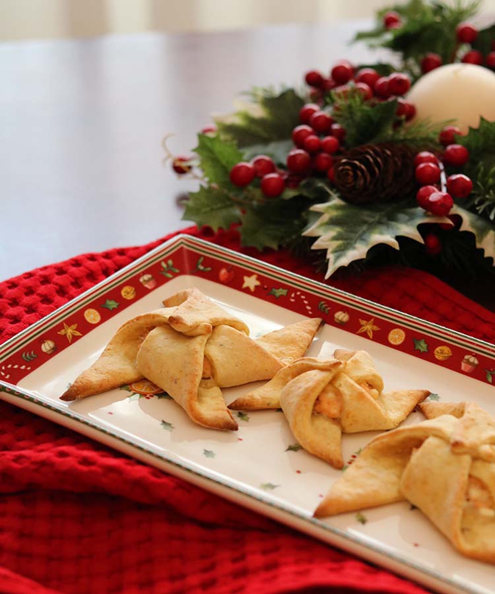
Measure the width of the pine cone from the image. Reply in plain English.
Answer:
About 4.2 cm.
The pine cone near x=375, y=173 to the variegated holly leaf near x=363, y=229, how far? Reply in plain English.
Answer:
About 3.3 cm.
closer one? the red berry cluster near x=362, y=86 / the baked pastry pinwheel near x=193, y=356
Reply in plain English.
Answer:
The nearer one is the baked pastry pinwheel.
